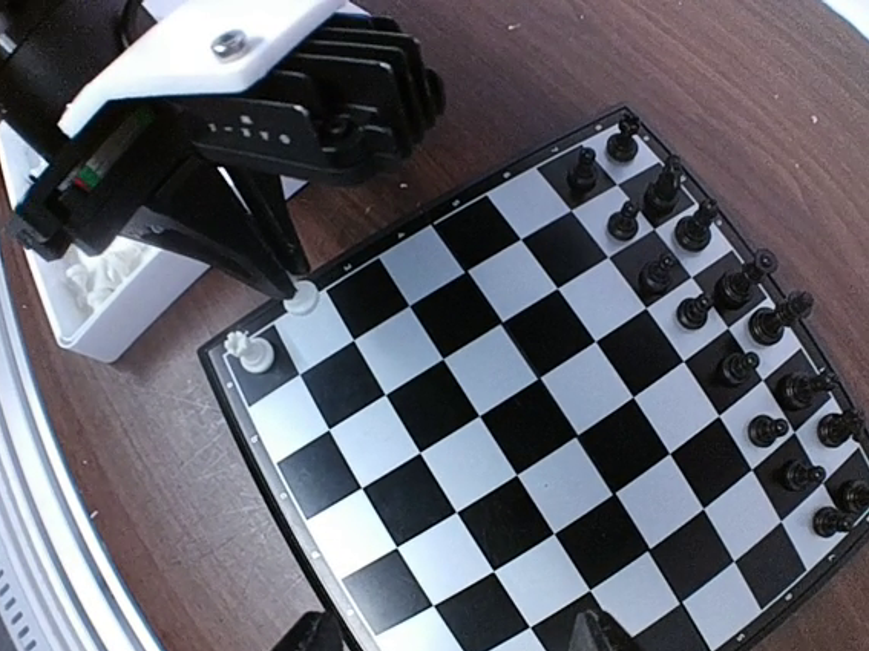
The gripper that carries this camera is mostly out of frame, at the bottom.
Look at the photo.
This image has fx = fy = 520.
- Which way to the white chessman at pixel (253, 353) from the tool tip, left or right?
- Pretty sure it's left.
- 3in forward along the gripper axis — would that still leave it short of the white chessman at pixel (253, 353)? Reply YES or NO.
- YES
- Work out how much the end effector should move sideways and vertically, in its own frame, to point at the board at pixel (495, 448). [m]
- The gripper should go 0.019m right and 0.040m down.
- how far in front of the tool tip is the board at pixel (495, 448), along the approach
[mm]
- Roughly 134mm ahead of the tips.
